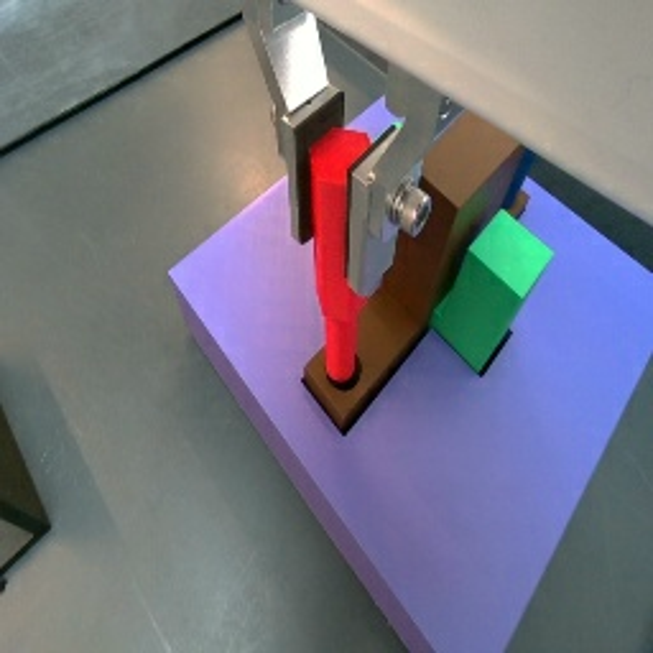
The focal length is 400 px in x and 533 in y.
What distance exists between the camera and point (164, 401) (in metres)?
0.27

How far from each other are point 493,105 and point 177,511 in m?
0.24

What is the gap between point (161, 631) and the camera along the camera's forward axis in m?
0.21

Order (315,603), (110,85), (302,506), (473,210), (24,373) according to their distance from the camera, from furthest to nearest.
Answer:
(110,85) → (24,373) → (302,506) → (315,603) → (473,210)

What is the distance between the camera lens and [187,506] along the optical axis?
241 millimetres

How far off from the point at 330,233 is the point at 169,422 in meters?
0.17

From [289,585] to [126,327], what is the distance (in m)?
0.18

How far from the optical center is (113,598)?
0.720ft

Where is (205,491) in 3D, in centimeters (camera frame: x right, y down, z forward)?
(-7.0, 7.6, 24.5)

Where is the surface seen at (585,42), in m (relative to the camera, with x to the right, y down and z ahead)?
(0.037, -0.030, 0.055)

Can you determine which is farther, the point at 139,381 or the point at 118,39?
the point at 118,39

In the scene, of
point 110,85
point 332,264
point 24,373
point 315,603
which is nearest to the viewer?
point 332,264

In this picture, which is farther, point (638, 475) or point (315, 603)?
point (638, 475)

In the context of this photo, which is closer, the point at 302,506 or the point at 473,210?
the point at 473,210

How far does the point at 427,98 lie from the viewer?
9.8 centimetres

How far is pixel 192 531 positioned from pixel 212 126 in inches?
10.98

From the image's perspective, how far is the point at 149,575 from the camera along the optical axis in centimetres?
22.5

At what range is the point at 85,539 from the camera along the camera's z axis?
23.1 cm

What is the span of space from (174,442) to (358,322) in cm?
13.3

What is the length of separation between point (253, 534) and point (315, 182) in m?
0.17

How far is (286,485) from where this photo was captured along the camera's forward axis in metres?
0.25

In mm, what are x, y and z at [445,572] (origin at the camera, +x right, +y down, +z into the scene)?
(57, 84, 180)

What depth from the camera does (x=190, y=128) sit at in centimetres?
37.9
